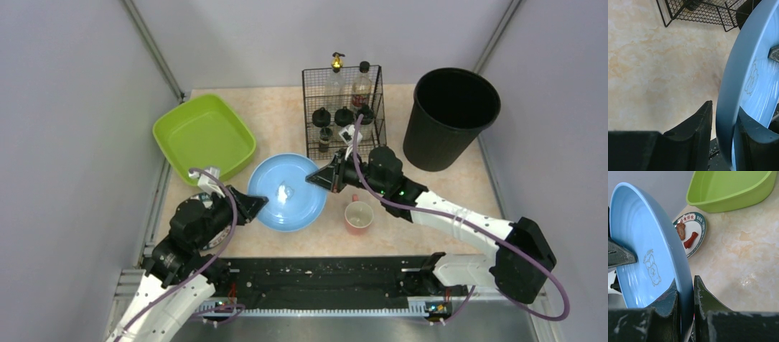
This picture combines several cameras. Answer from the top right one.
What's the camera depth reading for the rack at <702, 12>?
The rack at <702, 12> sits about 51.4 cm away.
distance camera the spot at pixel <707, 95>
Around 43.4 cm.
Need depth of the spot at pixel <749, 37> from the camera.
It's roughly 9.2 cm from the lens.
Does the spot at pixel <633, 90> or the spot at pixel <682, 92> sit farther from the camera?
That would be the spot at pixel <682, 92>.
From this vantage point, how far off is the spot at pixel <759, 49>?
About 17.5 cm from the camera.
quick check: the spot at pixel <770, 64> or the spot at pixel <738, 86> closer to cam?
The spot at pixel <738, 86> is nearer.
